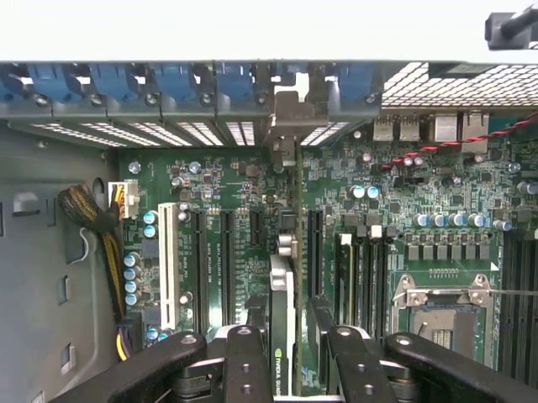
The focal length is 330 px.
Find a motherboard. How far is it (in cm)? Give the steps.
Position in the image: (400, 243)
Endpoints: (124, 279), (513, 249)
Apparent size = √((513 - 124)² + (279 - 249)²) = 390 px
Physical size ≈ 27.9 cm
Distance from the camera = focal length · physical size / apparent size = 330 · 27.9 / 390 = 23.6 cm
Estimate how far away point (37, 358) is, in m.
0.156
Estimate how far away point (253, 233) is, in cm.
23.1
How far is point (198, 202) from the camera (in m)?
0.233
